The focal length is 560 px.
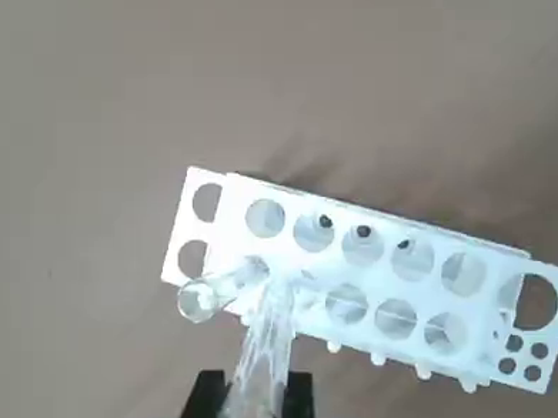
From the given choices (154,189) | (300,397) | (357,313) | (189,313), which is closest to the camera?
(300,397)

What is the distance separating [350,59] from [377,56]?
0.063ft

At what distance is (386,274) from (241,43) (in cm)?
21.0

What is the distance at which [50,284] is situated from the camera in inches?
17.28

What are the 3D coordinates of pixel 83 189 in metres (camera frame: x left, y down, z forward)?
(0.152, -0.015, 0.432)

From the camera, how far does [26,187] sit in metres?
0.439

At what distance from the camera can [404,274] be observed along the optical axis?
0.302 m

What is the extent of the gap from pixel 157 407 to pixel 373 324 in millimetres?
214

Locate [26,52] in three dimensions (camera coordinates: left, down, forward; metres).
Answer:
(0.197, -0.123, 0.436)

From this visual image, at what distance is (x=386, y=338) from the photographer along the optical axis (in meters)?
0.302

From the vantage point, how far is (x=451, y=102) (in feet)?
1.277

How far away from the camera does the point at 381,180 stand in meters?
0.398

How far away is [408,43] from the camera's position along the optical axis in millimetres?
392

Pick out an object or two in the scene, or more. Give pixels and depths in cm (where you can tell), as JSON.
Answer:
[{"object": "white rack", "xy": [398, 286], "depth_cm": 30.0}, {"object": "clear test tube", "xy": [260, 334]}]

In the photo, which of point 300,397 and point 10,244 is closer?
point 300,397

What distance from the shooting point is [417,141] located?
1.291 ft

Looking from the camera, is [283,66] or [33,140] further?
[33,140]

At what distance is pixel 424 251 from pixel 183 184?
196 millimetres
